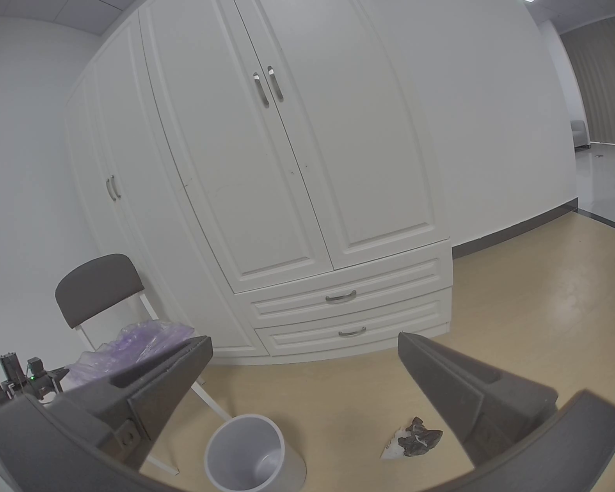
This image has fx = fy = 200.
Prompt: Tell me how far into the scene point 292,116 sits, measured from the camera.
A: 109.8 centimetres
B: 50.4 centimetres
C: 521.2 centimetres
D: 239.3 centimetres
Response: B

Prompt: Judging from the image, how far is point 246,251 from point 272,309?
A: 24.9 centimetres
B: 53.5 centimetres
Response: A

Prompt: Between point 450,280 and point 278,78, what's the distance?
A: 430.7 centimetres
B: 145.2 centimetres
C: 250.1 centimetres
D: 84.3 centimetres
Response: D

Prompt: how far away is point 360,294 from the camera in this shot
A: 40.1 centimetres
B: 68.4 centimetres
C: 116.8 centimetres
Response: B

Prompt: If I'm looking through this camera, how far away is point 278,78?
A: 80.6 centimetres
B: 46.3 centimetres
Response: B

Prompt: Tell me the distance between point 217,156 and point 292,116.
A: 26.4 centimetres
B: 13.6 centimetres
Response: A

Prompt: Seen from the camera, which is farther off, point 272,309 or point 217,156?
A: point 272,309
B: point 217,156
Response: A

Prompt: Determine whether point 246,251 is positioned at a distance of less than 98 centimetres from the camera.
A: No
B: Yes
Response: B

